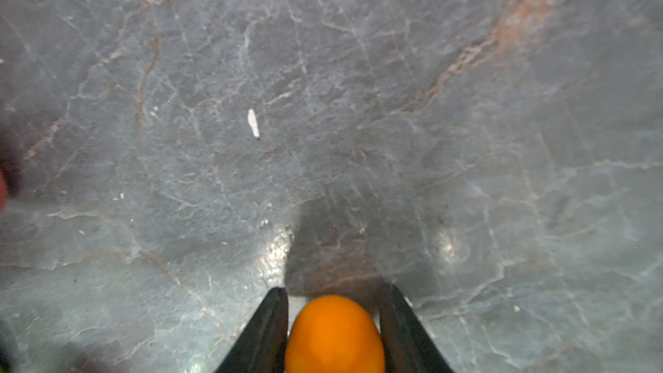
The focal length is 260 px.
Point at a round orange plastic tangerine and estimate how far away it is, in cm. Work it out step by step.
Pixel: (336, 345)
Opposite edges: (289, 339), (381, 339)
Span in the image = 381 - 289 = 92 px
Actual span ~ 2.9 cm
Depth = focal length * actual span / span in the image = 260 * 2.9 / 92 = 8.2 cm
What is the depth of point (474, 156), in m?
0.081
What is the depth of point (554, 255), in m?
0.084
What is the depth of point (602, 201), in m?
0.079
